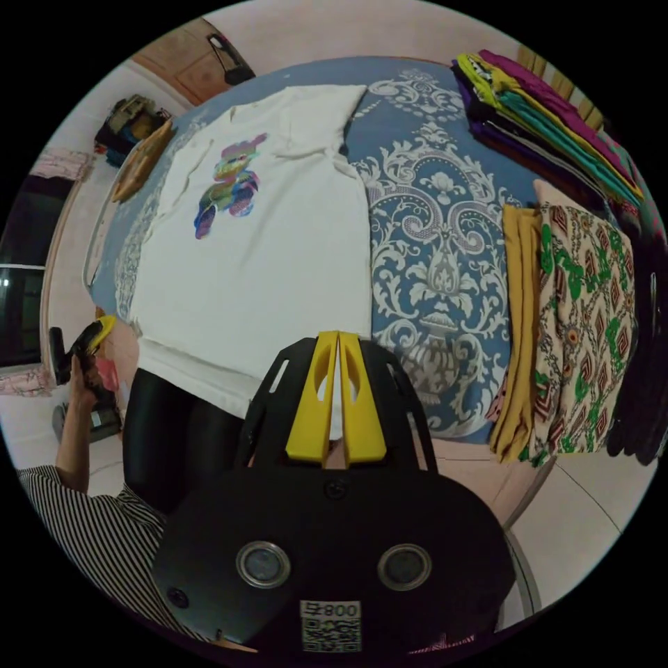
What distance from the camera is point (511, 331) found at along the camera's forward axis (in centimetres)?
26.1

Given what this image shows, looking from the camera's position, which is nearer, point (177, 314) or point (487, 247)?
point (487, 247)

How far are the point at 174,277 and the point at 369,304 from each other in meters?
0.535

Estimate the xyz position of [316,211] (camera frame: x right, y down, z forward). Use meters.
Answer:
(-0.038, -0.251, 0.332)

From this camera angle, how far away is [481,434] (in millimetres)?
274

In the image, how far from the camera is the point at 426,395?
0.296 m

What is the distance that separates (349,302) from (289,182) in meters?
0.310

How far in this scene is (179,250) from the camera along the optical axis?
415 millimetres

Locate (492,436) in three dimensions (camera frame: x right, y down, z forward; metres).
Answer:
(0.267, 0.164, 0.243)

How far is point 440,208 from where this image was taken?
281 millimetres

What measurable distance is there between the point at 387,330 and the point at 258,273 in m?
0.273

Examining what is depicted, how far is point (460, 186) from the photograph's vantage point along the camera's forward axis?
0.264 m

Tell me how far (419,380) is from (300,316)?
0.764ft

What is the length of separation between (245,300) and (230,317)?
0.051 meters

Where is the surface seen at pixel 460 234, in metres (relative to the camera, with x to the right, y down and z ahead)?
(0.222, -0.188, 0.276)

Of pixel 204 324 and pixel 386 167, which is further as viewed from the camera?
pixel 204 324

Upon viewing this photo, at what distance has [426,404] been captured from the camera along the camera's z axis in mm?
295

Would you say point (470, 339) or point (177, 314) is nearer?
point (470, 339)

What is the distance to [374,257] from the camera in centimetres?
31.2

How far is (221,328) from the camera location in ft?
1.263
